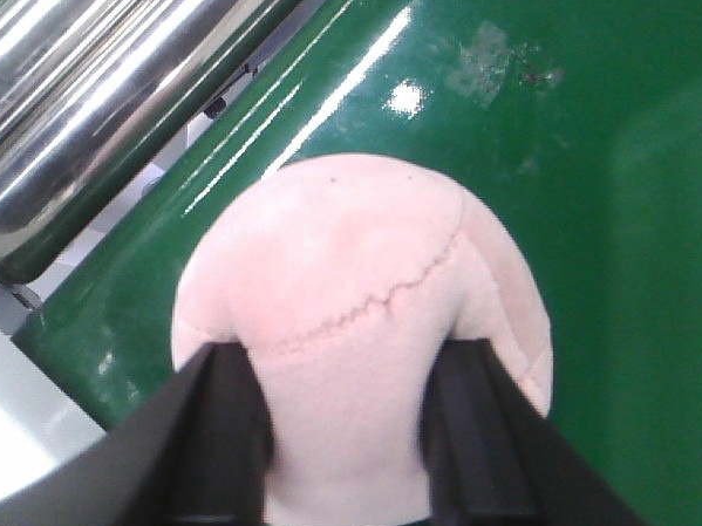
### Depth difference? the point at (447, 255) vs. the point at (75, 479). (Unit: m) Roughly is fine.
0.03 m.

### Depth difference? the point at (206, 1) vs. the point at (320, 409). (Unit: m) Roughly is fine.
0.11 m.

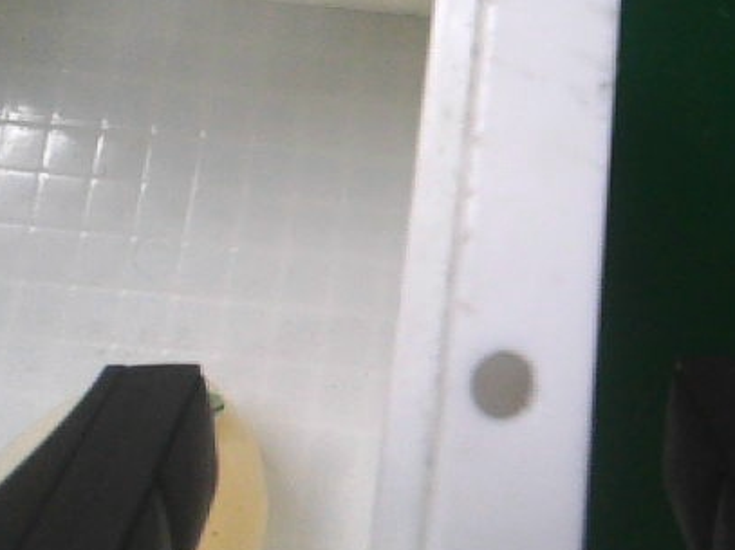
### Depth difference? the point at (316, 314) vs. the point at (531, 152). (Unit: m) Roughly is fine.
0.21 m.

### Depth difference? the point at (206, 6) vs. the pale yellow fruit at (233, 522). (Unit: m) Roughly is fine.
0.06 m.

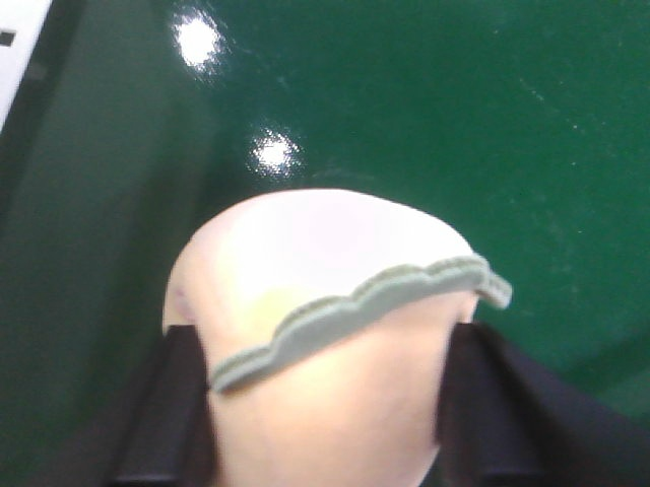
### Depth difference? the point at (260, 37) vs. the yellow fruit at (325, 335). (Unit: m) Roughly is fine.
0.13 m.

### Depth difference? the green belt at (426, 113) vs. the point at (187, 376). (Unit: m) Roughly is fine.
0.13 m.

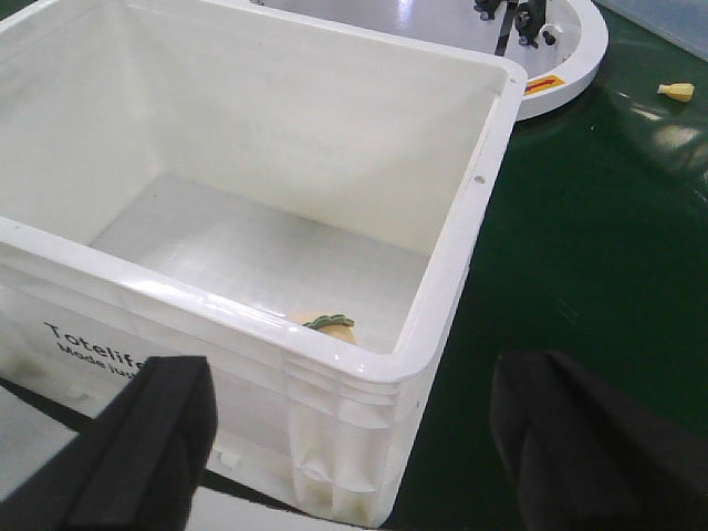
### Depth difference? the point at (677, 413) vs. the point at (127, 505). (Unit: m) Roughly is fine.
0.35 m.

